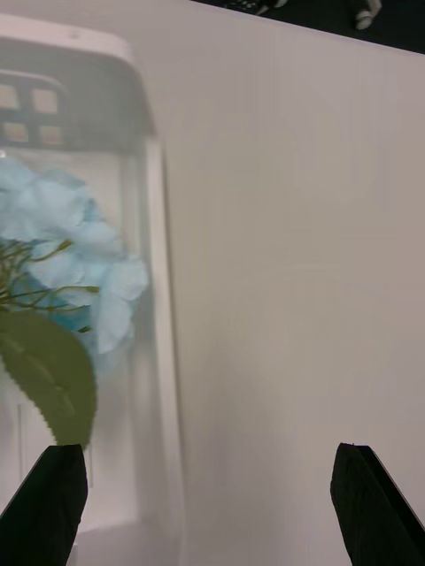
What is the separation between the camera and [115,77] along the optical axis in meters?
0.23

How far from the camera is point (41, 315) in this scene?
0.21 metres

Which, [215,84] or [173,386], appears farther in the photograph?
[215,84]

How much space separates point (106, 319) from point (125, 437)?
0.14 metres

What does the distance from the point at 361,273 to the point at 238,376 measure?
0.626 ft

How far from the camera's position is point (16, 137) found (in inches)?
11.03

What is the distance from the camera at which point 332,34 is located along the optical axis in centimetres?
43.3

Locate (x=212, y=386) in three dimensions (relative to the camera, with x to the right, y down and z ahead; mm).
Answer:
(2, 99, 333)

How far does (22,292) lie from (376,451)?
392mm

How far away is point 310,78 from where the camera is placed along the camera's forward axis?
1.358 ft

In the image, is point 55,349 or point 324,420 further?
point 324,420

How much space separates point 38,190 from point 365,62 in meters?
0.45

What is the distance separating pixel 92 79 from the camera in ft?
0.77

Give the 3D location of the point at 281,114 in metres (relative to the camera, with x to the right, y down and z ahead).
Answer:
(0.081, -0.193, 0.394)

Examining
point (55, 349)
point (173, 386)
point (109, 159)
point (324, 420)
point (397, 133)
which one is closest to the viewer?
point (55, 349)

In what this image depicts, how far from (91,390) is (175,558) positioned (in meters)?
0.21

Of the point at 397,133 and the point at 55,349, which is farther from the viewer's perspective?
the point at 397,133

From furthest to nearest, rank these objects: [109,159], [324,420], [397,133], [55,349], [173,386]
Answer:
1. [397,133]
2. [324,420]
3. [109,159]
4. [173,386]
5. [55,349]

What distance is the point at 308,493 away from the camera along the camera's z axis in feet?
1.15

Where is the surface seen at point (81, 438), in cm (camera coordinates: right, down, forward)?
(-7.9, 9.5, 21.0)

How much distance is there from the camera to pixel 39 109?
25.3 cm

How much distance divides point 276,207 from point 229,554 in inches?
13.59

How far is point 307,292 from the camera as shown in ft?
1.24
